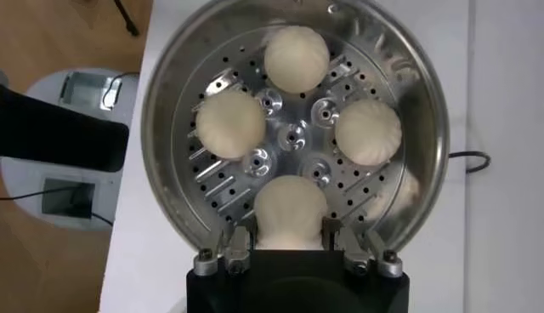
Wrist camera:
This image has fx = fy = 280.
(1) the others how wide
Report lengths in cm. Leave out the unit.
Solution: 7.5
